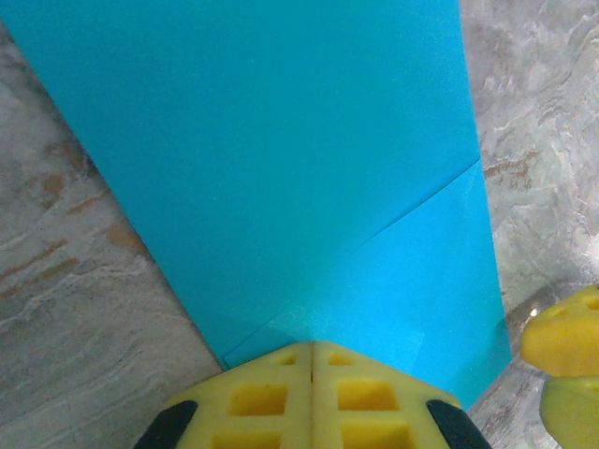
distance from camera to the point at (x=181, y=298), in inches? Digits only.
Answer: 2.8
distance from camera to the point at (x=385, y=173), in inches? Digits only.
Answer: 3.7
distance from camera to the point at (x=50, y=101), in inches? Digits only.
Answer: 2.2
distance from camera to the point at (x=529, y=184), in inches? Digits only.
Answer: 5.4
